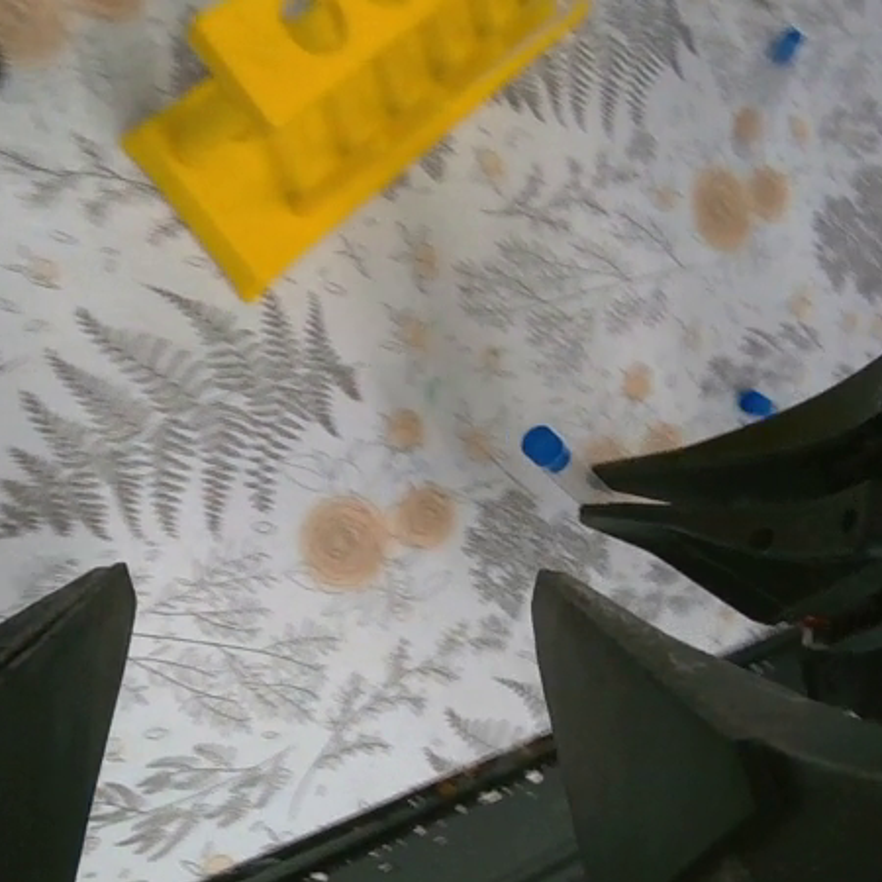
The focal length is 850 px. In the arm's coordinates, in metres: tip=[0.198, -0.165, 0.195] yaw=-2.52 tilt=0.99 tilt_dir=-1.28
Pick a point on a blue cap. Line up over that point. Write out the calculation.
Blue cap: at (547, 451)
Where the gripper would land: (114, 548)
Offset right in the picture ~ 0.125 m
Offset up in the picture ~ 0.034 m
Picture right, in the arm's axes = (cos(yaw), sin(yaw)) = (cos(-2.52), sin(-2.52)) = (-0.813, -0.582)
Picture up, in the arm's axes = (-sin(yaw), cos(yaw)) = (0.582, -0.813)
Move = offset right * picture right + offset up * picture up = 0.125 * (-0.813, -0.582) + 0.034 * (0.582, -0.813) = (-0.082, -0.100) m
Goal = tip + move = (0.198, -0.165) + (-0.082, -0.100) = (0.116, -0.265) m
Distance to move = sqrt((-0.082)**2 + (-0.100)**2) = 0.129 m
Lined up already (within 0.02 m)? 0.129 >= 0.02, so no
